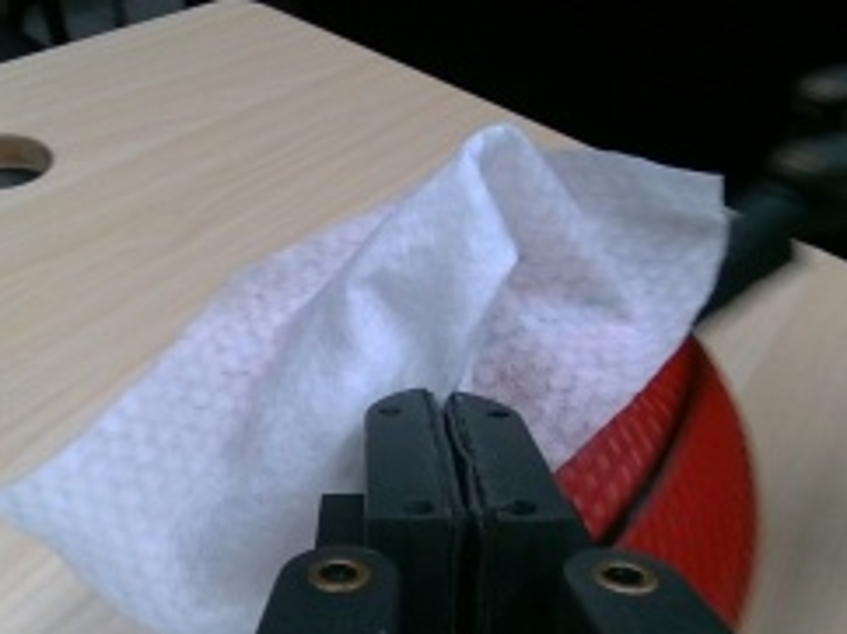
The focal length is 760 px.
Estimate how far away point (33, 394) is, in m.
0.262
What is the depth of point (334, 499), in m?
0.093
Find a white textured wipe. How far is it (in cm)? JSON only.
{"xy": [512, 288], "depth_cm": 12.9}
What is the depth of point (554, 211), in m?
0.120
